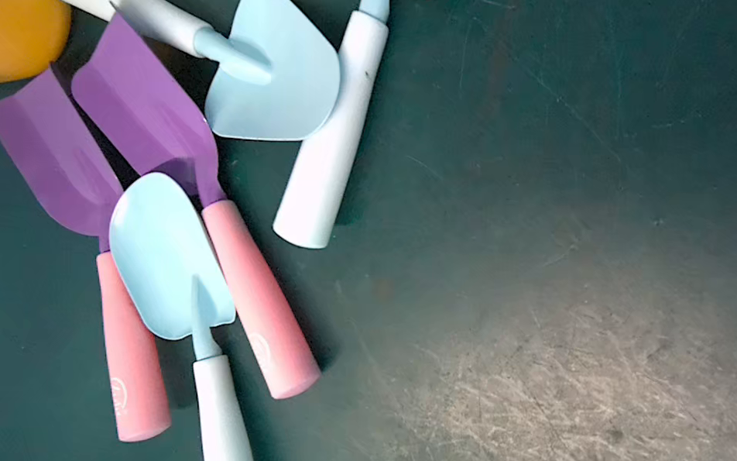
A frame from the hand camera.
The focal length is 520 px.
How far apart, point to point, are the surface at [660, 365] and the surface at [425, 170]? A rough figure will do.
136 mm

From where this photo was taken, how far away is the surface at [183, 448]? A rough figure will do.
356 mm

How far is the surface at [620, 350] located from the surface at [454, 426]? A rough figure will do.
91 mm

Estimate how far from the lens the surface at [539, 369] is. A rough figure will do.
227 mm

